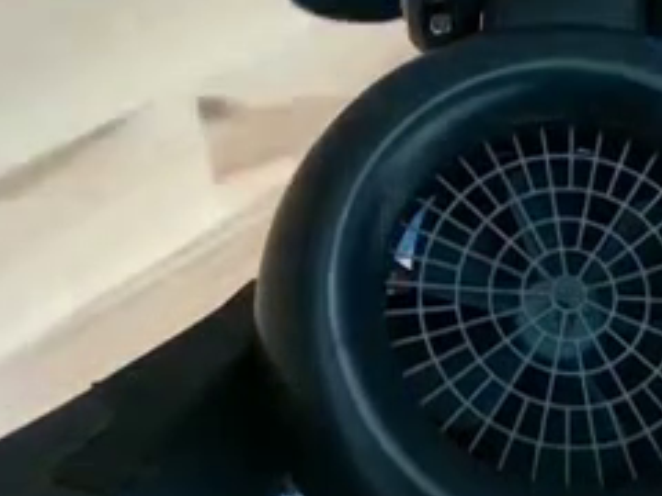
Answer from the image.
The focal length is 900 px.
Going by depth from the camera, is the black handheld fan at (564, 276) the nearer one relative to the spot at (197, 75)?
Yep
